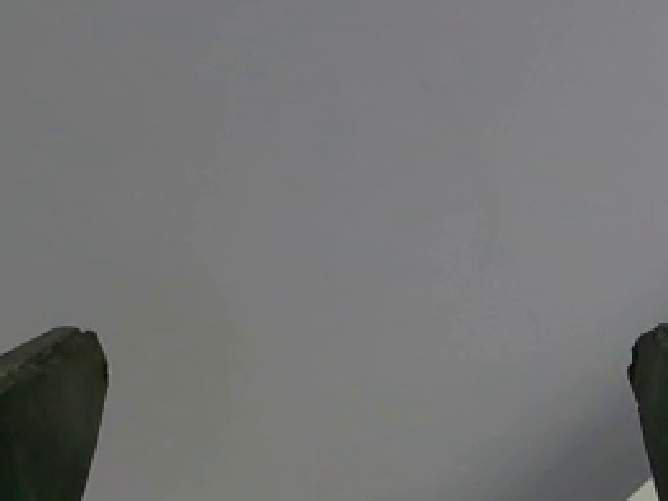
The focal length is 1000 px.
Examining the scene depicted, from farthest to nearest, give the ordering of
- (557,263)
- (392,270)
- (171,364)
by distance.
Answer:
(557,263), (392,270), (171,364)

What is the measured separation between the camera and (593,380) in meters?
0.385

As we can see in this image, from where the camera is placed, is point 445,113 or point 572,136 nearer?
point 445,113

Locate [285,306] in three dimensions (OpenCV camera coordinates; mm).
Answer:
(-15, 17, 311)

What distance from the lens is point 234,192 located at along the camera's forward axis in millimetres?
291

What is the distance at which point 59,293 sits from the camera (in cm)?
27.7

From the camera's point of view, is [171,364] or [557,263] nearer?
[171,364]

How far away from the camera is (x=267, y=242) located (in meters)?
0.301

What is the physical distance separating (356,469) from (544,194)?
0.379 feet

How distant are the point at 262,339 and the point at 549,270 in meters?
0.112

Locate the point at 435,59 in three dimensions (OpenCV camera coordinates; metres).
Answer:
(0.032, -0.059, 0.307)

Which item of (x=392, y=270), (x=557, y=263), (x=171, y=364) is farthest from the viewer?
(x=557, y=263)

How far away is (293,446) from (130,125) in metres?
0.121

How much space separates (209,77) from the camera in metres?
0.277

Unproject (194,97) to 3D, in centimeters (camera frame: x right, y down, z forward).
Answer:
(-3.8, -4.2, 27.7)

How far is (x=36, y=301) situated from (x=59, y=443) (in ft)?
0.479

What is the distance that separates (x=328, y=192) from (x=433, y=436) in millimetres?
105

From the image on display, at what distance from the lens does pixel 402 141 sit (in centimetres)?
31.1

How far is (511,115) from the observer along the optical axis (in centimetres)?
32.7

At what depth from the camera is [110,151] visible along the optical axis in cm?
27.1

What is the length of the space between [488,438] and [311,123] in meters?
0.145

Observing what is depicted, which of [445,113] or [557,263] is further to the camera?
[557,263]

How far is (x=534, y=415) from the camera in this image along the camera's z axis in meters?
0.376
